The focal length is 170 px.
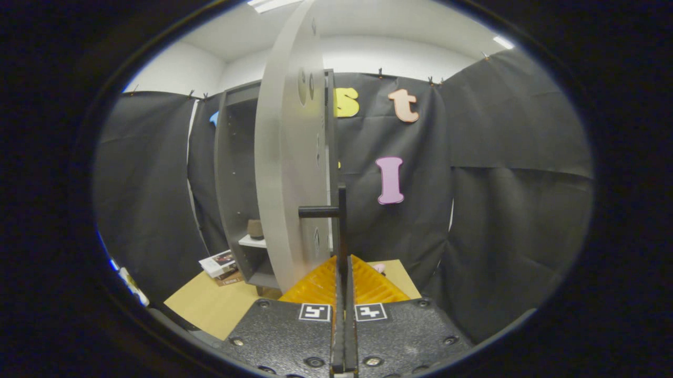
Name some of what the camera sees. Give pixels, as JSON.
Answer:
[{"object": "wooden table", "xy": [210, 305]}, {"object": "black door handle", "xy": [342, 220]}, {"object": "grey cabinet door", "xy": [287, 173]}, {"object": "brown shoe", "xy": [255, 230]}]

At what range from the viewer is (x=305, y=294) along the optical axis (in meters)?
0.071

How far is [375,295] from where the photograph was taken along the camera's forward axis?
0.227 ft

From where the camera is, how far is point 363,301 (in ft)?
0.212

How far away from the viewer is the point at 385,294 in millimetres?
70
